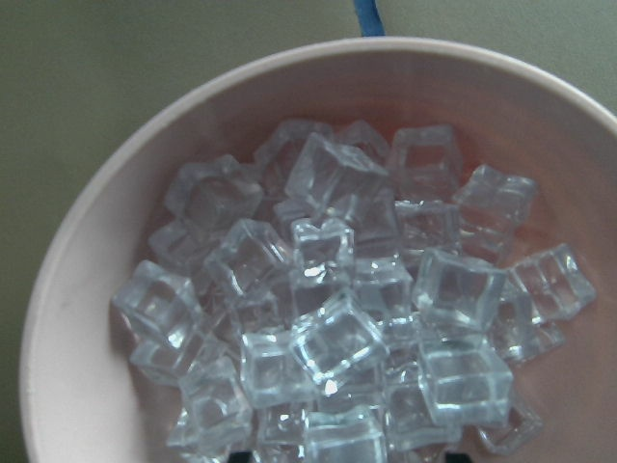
Q: What's the distance from my viewpoint to the spot at pixel (283, 394)?
A: 6.3 inches
Q: What's the distance from my viewpoint to the spot at pixel (561, 231)?
A: 6.5 inches
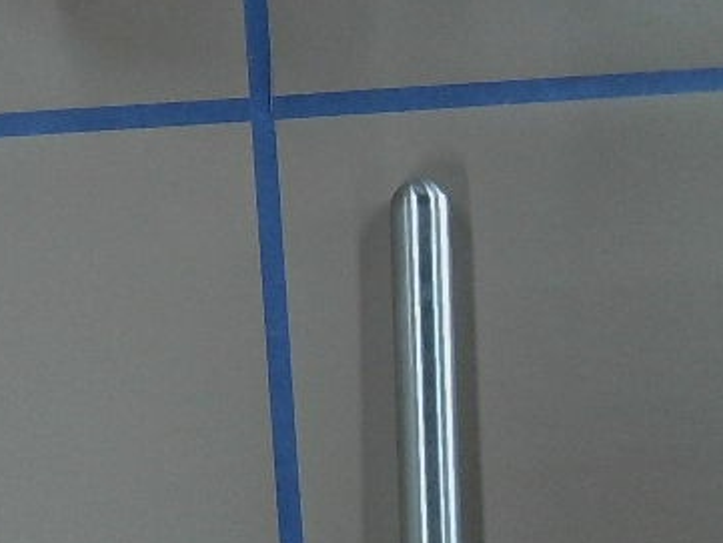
Q: What's the distance from my viewpoint to the spot at pixel (31, 157)?
A: 14.9 inches
Q: What's the distance from my viewpoint to the spot at pixel (445, 57)?
A: 15.9 inches
